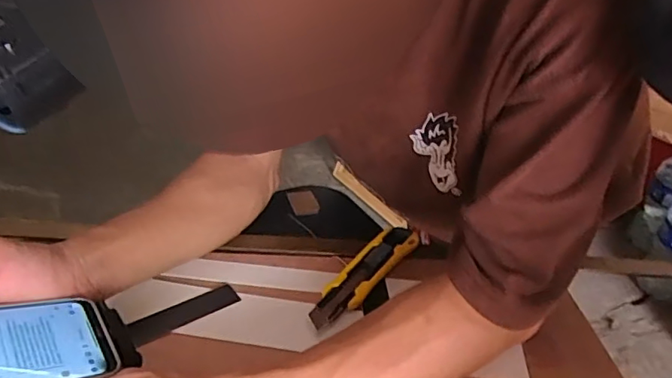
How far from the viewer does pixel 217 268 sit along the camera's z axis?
0.490 m

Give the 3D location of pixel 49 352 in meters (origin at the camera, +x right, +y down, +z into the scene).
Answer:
(-0.168, 0.096, 0.319)

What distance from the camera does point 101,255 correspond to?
40.0 cm

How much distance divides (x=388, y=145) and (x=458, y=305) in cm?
17.1

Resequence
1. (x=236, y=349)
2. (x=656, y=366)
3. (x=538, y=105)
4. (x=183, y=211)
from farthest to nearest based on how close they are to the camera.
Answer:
(x=656, y=366) > (x=183, y=211) > (x=236, y=349) > (x=538, y=105)

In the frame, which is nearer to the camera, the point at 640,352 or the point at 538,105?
the point at 538,105

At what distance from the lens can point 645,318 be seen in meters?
1.589

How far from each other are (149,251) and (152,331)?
0.062 meters

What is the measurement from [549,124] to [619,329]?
1.468 meters

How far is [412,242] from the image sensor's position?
0.524m

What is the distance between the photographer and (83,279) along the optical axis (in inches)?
14.84

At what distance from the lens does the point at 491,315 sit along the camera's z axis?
14.89 inches

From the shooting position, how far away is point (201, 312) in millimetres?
440

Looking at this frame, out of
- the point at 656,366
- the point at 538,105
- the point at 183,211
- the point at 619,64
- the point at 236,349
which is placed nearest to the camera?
the point at 619,64

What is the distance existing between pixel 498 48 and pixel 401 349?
205 millimetres

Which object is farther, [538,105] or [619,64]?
[538,105]

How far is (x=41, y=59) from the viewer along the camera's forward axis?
0.202m

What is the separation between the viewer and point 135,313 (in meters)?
0.433

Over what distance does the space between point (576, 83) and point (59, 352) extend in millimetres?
347

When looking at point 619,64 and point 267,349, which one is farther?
point 267,349

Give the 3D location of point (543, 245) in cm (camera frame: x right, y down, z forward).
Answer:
(14.1, 3.8, 36.9)

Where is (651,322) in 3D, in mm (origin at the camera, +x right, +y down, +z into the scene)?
(918, 389, 1578)

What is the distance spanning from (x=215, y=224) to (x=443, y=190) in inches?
8.19
